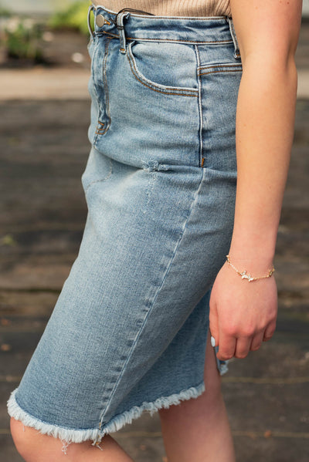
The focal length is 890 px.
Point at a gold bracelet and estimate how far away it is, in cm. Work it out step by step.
Position in the image: (248, 274)
Endpoints: (227, 261), (269, 277)
Apparent size = sqrt((269 - 227)^2 + (277 - 261)^2) = 45 px
Real size: about 6.2 cm
Distance from the camera = focal length * real size / apparent size = 890 * 6.2 / 45 = 122.6 cm
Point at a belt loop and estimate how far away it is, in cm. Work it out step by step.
Position in the image: (121, 29)
Endpoints: (121, 11), (123, 54)
Apparent size = sqrt((123 - 121)^2 + (54 - 11)^2) = 43 px
Real size: about 6.1 cm
Distance from the camera = focal length * real size / apparent size = 890 * 6.1 / 43 = 126.3 cm
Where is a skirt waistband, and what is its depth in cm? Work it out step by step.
Position in the image: (162, 28)
Endpoints: (88, 21), (235, 34)
Apparent size = sqrt((235 - 88)^2 + (34 - 21)^2) = 148 px
Real size: about 20.9 cm
Distance from the camera = focal length * real size / apparent size = 890 * 20.9 / 148 = 125.7 cm
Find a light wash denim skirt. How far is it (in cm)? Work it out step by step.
Position in the image: (144, 228)
Endpoints: (97, 441), (187, 18)
Apparent size = sqrt((187 - 97)^2 + (441 - 18)^2) = 432 px
Real size: about 62.0 cm
Distance from the camera = focal length * real size / apparent size = 890 * 62.0 / 432 = 127.7 cm
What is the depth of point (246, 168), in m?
1.199
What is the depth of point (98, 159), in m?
1.397
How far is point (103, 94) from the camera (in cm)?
131.1
